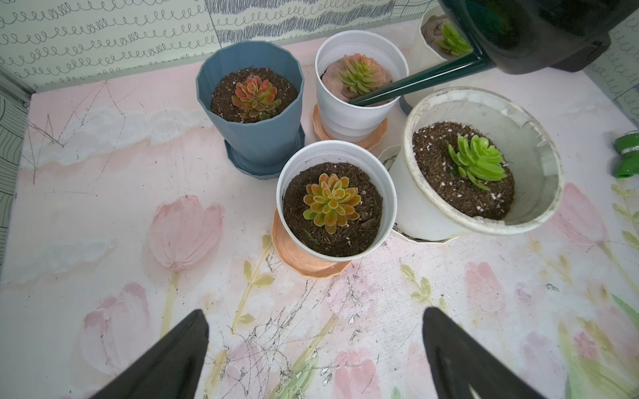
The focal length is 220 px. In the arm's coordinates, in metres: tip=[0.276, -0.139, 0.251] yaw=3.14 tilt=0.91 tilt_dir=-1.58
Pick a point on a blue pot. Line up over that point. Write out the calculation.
Blue pot: at (256, 138)
Spot straight below the gripper: (313, 310)
Gap right in the image ≈ -0.072 m
Gap up in the image ≈ 0.186 m
Image right, in the arm's axes = (cos(yaw), sin(yaw)) = (cos(3.14), sin(3.14)) = (-1.000, 0.002)
Image up, in the arm's axes = (-sin(yaw), cos(yaw)) = (-0.002, -1.000)
Move = gap right × image right + gap up × image up = -0.072 × (-1.000, 0.002) + 0.186 × (-0.002, -1.000) = (0.072, -0.186) m
Goal = tip + move = (0.276, -0.139) + (0.072, -0.186) = (0.348, -0.325) m
Length of the move = √(0.072² + (-0.186)²) = 0.199 m
Lined up already (within 0.02 m)? 0.199 ≥ 0.02, so no
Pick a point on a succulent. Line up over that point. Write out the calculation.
Succulent: at (360, 74)
Spot straight below the gripper: (313, 310)
Gap right in the image ≈ 0.064 m
Gap up in the image ≈ 0.275 m
Image right, in the arm's axes = (cos(yaw), sin(yaw)) = (cos(3.14), sin(3.14)) = (-1.000, 0.002)
Image up, in the arm's axes = (-sin(yaw), cos(yaw)) = (-0.002, -1.000)
Move = gap right × image right + gap up × image up = 0.064 × (-1.000, 0.002) + 0.275 × (-0.002, -1.000) = (-0.065, -0.275) m
Goal = tip + move = (0.276, -0.139) + (-0.065, -0.275) = (0.211, -0.414) m
Length of the move = √((-0.065)² + (-0.275)²) = 0.283 m
Lined up already (within 0.02 m)? 0.283 ≥ 0.02, so no
